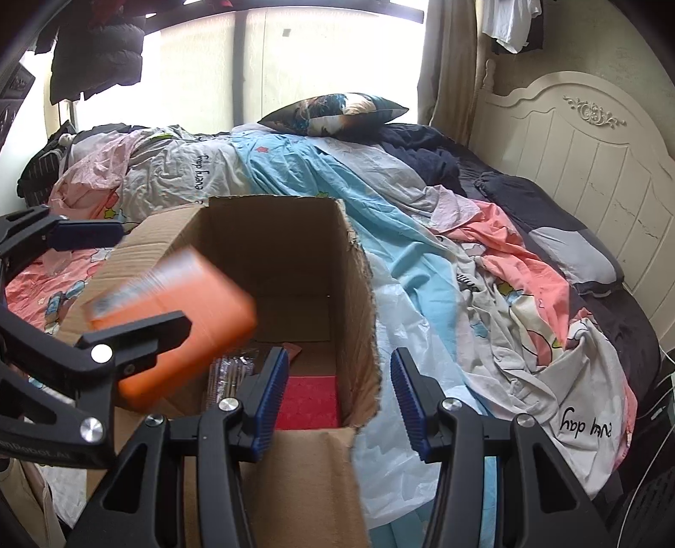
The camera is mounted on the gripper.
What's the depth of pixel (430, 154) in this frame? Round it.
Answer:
66 cm
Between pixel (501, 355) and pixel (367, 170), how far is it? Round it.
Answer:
49 cm
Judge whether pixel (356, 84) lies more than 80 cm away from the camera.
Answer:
Yes
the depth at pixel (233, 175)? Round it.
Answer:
55 cm
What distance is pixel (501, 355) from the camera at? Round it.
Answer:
30 cm
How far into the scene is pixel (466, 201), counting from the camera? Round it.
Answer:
59 cm
